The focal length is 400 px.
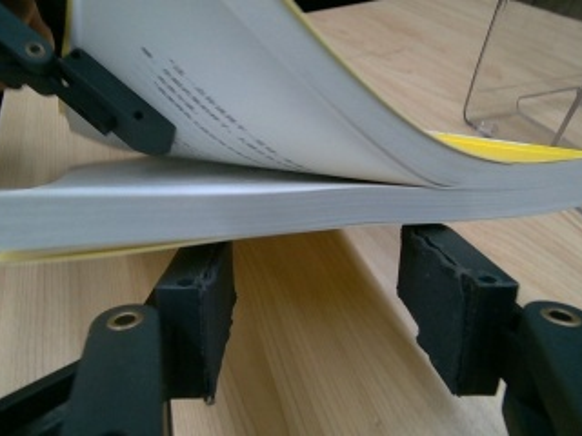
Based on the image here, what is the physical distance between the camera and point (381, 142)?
86 mm

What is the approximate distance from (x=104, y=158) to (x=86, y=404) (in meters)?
0.263

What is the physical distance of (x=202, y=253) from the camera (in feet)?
0.273

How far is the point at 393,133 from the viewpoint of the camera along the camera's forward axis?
86 millimetres

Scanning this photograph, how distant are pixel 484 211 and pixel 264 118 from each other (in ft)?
0.201

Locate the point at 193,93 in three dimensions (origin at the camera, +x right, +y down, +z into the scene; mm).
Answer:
(-28, -36, 114)

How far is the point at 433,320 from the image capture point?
0.083 meters

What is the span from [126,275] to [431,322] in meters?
0.164

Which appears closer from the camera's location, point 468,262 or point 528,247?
point 468,262

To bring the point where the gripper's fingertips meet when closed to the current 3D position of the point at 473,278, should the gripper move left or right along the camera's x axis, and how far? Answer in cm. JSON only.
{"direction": "right", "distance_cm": 2.5}

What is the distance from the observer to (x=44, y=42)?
0.122 meters

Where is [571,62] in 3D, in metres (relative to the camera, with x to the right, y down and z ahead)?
(0.154, -0.085, 0.219)

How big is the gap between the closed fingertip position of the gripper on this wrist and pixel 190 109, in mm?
54

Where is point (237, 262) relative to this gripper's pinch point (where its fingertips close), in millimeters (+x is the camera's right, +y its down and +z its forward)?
(-34, 17, 93)

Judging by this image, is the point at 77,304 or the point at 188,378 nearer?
the point at 188,378

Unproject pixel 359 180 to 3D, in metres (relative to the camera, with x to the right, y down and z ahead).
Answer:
(0.016, -0.009, 0.093)

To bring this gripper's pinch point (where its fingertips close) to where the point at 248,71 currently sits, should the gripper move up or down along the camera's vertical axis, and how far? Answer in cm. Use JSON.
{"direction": "up", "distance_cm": 4.4}

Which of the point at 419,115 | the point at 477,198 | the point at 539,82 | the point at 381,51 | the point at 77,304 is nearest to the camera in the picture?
the point at 477,198

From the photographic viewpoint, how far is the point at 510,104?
0.265 metres

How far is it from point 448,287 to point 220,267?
0.045 metres

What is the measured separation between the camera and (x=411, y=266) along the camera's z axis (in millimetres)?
94

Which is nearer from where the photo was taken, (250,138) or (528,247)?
(250,138)

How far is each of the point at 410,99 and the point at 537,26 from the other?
0.107 meters

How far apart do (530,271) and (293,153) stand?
156 millimetres

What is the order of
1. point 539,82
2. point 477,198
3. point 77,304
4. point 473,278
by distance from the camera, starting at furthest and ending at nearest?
point 539,82 → point 77,304 → point 477,198 → point 473,278

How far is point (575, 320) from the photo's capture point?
0.063m

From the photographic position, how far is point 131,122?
127 millimetres
